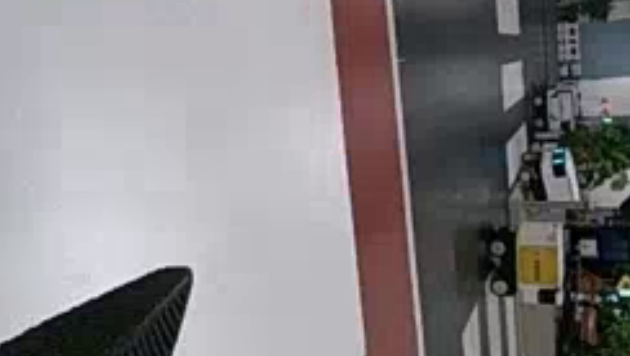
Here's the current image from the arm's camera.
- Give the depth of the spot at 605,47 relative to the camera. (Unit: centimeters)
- 1255.9 centimeters
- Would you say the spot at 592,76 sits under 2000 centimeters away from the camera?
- Yes
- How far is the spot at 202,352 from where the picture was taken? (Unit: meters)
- 0.408 meters
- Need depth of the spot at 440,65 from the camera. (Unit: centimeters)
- 400.4 centimeters
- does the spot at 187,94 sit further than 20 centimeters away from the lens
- Yes
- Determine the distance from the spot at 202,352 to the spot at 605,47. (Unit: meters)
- 14.474 meters
